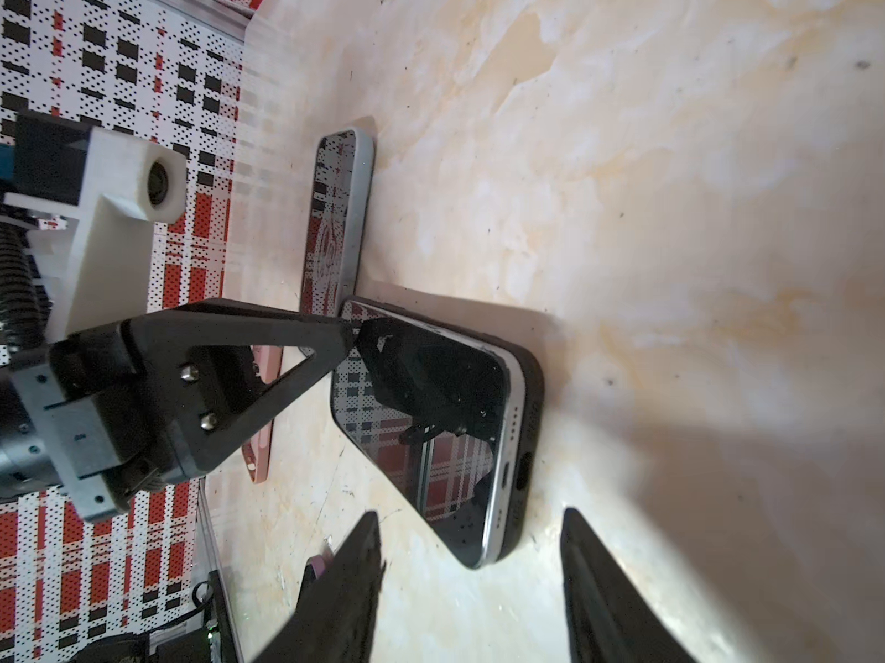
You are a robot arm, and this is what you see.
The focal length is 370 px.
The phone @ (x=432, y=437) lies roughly 5.2 cm from the fingertips.
